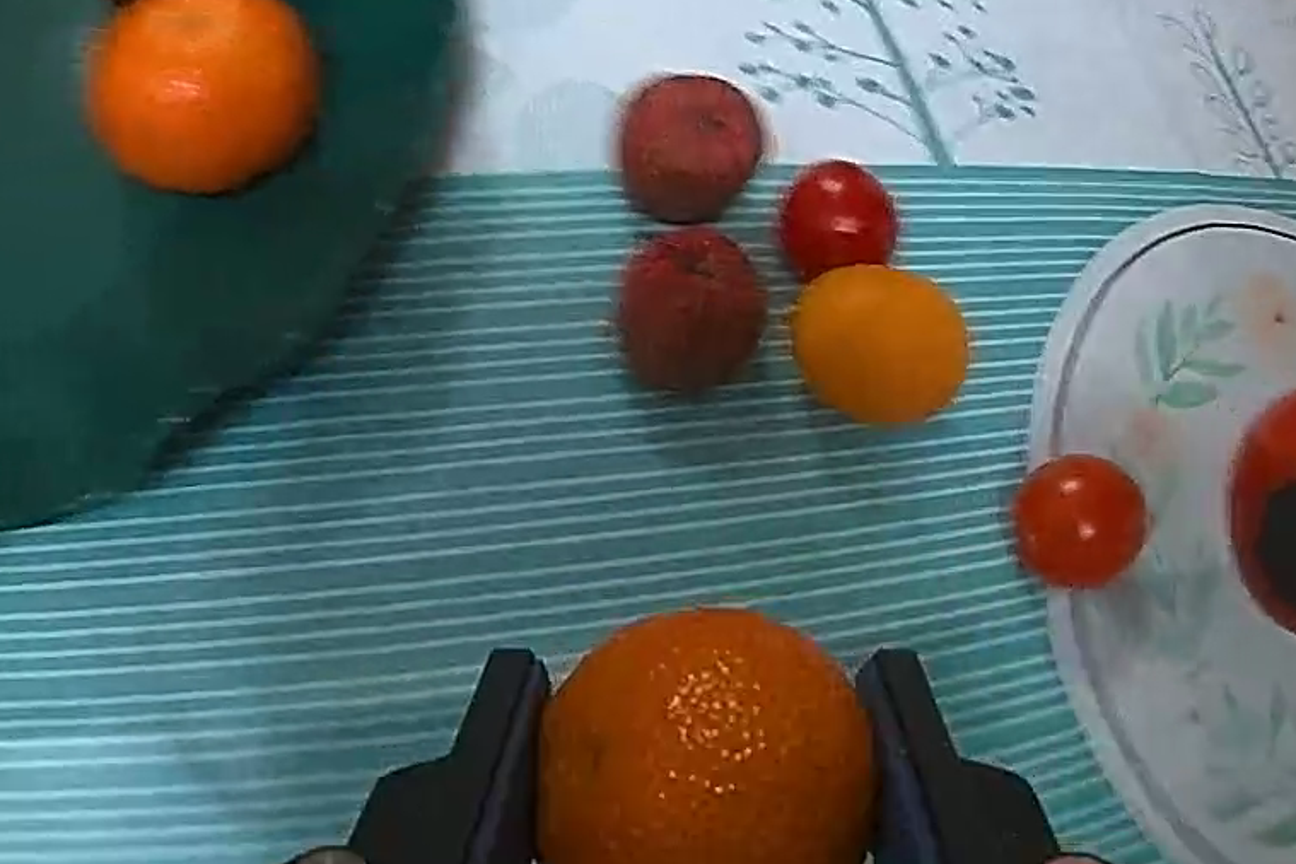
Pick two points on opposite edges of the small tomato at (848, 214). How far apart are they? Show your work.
Real size ≈ 2.6 cm
Edge pixels: (774, 231), (894, 204)
Size in pixels = sqrt((894 - 774)^2 + (231 - 204)^2) = 123 px
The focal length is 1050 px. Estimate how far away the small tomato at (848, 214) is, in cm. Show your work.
Distance from the camera = focal length * real size / size in pixels = 1050 * 2.6 / 123 = 22.2 cm
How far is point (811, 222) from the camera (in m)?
0.212
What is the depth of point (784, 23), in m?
0.260
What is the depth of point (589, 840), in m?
0.096
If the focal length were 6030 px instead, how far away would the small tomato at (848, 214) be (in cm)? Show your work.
Distance from the camera = focal length * real size / size in pixels = 6030 * 2.6 / 123 = 127.5 cm
